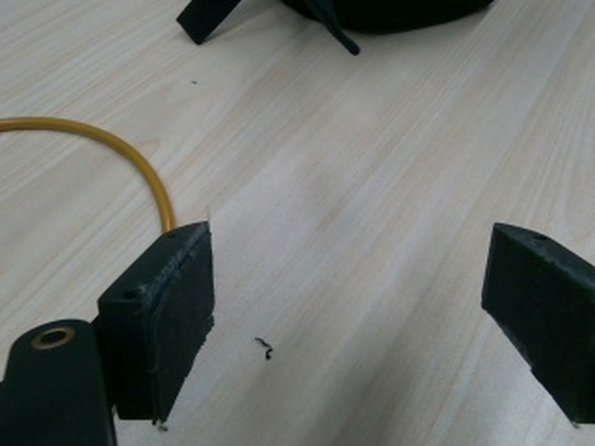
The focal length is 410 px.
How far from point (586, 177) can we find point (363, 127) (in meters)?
0.096

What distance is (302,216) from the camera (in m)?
0.159

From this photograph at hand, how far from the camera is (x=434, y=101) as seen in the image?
0.188 meters

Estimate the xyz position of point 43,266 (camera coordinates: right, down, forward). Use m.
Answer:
(-0.094, 0.016, 0.153)

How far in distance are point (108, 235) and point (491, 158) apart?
0.524 feet

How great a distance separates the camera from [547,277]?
3.03 inches

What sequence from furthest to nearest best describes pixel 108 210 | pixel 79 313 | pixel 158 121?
pixel 158 121
pixel 108 210
pixel 79 313

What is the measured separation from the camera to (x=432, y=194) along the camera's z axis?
16.1 centimetres

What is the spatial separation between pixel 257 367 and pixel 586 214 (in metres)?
0.138

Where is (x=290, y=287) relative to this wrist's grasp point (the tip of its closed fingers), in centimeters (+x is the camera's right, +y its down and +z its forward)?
(-1.7, 1.5, 3.1)

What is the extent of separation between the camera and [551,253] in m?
0.079

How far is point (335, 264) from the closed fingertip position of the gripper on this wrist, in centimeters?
3.5

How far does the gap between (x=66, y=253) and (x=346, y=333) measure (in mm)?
109

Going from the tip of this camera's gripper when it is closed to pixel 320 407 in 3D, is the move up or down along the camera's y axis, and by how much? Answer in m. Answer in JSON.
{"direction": "down", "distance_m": 0.049}

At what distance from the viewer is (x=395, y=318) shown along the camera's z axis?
0.136 meters

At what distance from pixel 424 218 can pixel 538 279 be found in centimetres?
7.8

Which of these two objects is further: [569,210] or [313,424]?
[569,210]

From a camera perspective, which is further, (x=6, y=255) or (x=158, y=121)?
(x=158, y=121)

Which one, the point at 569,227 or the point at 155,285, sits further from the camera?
the point at 569,227

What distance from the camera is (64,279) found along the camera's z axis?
0.150 meters

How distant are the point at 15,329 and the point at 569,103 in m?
0.247

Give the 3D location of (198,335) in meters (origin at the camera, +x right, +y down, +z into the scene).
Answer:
(-0.022, 0.025, 0.090)

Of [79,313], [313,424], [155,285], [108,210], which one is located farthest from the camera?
[108,210]

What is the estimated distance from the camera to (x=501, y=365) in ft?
0.415

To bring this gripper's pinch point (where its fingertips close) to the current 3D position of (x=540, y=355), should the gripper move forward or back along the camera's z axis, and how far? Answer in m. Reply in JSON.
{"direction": "back", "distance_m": 0.034}

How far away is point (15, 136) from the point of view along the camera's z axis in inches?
7.41

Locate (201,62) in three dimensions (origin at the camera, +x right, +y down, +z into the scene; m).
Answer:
(-0.049, -0.083, 0.210)
